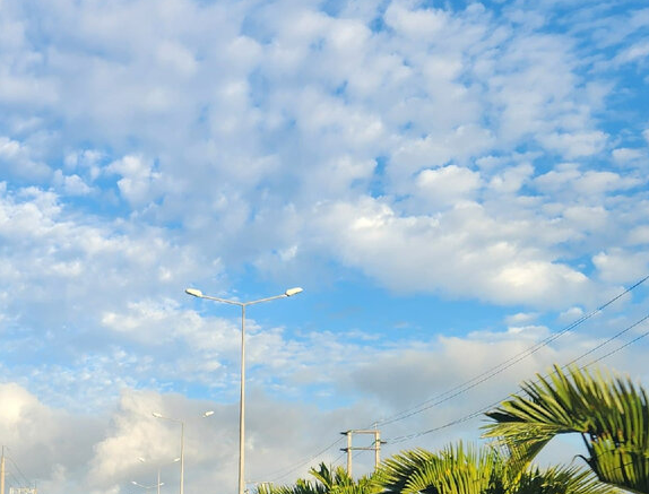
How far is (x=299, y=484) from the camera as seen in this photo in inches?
1041

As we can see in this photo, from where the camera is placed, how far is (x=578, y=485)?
14.2m

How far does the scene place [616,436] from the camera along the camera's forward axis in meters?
10.2

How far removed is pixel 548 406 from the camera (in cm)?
1048

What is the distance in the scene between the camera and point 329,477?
25.9 m

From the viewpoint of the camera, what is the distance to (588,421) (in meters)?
10.3

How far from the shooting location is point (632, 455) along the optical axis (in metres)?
10.1

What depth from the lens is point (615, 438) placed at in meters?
10.2
